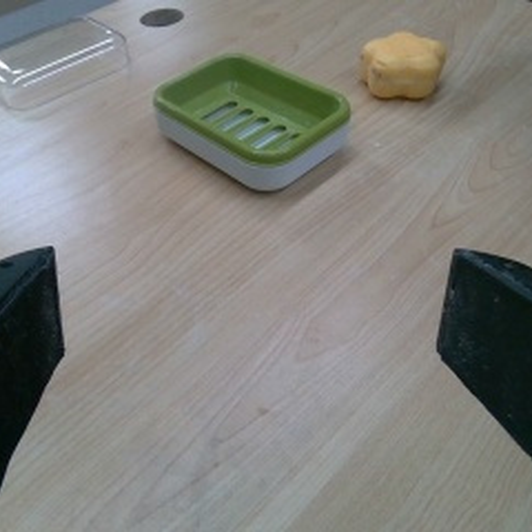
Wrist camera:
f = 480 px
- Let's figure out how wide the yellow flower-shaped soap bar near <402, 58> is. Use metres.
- About 0.058 m
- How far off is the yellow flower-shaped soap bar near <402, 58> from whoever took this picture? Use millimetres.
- About 364 mm
